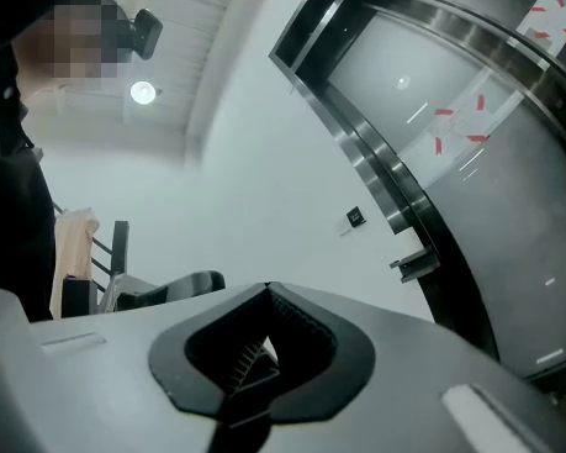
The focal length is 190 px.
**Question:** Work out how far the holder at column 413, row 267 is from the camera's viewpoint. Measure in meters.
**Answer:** I'd estimate 0.689 meters.

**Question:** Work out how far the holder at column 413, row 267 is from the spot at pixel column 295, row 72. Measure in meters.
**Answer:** Estimated: 1.641 meters.

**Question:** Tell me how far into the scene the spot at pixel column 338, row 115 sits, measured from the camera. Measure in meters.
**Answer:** I'd estimate 1.103 meters.

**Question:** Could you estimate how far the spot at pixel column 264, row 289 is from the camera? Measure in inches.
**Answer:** I'd say 4.2 inches.

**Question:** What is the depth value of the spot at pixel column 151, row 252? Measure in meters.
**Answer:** Roughly 3.050 meters from the viewpoint.

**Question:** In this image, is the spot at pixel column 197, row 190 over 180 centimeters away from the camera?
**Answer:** Yes.

